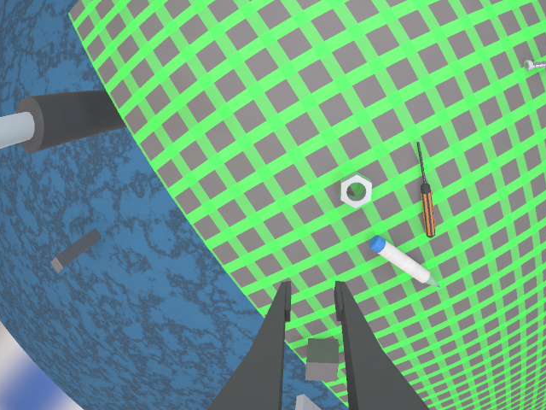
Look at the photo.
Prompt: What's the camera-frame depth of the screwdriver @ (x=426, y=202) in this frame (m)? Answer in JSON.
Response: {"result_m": 0.288}

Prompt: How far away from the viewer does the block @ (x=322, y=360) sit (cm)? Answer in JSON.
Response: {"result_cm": 35.5}

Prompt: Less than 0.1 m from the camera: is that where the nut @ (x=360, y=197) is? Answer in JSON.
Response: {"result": false}

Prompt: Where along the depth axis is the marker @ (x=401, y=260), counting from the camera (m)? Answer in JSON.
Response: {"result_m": 0.311}

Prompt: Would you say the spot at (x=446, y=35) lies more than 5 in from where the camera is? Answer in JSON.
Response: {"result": true}

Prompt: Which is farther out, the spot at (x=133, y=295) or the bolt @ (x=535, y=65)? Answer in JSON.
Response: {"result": "spot at (x=133, y=295)"}

